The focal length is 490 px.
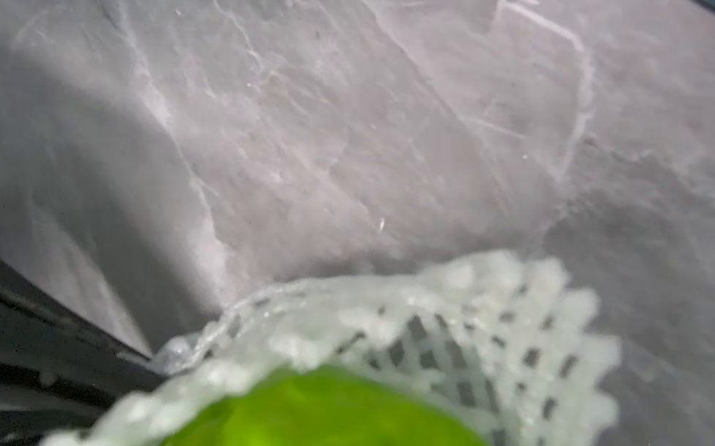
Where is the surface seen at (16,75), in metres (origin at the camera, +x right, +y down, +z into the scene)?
(-0.099, -0.040, 0.138)

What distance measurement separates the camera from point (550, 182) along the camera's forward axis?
0.125 meters

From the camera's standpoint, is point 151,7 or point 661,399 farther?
point 151,7

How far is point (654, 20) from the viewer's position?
13.2cm

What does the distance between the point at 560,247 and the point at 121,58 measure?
126 millimetres

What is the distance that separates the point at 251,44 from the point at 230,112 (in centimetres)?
1.9

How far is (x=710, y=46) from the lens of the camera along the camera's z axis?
13.0cm

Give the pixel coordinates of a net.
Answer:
(533,324)

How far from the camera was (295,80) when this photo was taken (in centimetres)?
13.3

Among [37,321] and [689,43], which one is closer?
[37,321]

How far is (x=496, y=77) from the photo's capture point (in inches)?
5.16

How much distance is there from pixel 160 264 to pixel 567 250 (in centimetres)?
10.1

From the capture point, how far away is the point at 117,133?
133 millimetres

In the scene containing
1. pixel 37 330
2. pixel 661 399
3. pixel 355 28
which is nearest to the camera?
pixel 37 330

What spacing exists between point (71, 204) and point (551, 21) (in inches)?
5.25

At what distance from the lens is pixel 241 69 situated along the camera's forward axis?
0.135 meters

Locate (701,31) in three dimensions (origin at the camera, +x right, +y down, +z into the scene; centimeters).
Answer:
(8.2, -4.2, 13.1)

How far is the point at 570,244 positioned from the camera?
12.2 centimetres
